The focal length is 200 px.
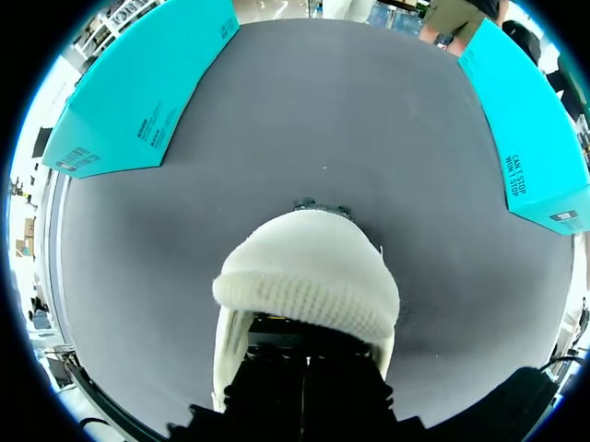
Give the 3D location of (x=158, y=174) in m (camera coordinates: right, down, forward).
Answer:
(-0.166, -0.057, 0.159)

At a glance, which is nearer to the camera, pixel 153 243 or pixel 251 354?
pixel 251 354

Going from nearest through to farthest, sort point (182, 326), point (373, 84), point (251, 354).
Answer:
point (251, 354) → point (182, 326) → point (373, 84)

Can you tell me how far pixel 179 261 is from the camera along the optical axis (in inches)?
5.84

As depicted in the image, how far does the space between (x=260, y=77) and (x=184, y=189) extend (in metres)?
0.149

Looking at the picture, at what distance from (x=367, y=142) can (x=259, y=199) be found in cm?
10.5

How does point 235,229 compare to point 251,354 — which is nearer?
point 251,354

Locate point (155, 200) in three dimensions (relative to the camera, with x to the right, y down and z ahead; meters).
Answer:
(-0.163, -0.028, 0.156)

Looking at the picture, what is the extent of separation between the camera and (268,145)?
0.513 feet

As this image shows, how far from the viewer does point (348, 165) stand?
15.2 cm

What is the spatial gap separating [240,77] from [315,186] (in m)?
0.171

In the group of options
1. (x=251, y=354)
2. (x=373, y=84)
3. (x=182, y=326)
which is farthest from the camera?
(x=373, y=84)

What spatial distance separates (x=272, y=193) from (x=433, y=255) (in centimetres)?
14.7

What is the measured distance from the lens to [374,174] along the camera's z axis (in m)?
0.151

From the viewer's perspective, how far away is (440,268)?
141mm

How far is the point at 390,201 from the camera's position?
0.148 meters

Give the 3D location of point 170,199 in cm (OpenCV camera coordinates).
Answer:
(-13.9, -2.7, 15.5)

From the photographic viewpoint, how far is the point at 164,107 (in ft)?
0.438

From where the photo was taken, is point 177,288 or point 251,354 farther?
point 177,288

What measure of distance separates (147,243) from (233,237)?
0.365ft

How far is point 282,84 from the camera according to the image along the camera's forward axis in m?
0.165

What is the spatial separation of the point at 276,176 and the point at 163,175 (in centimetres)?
12.9

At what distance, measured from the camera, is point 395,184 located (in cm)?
14.9
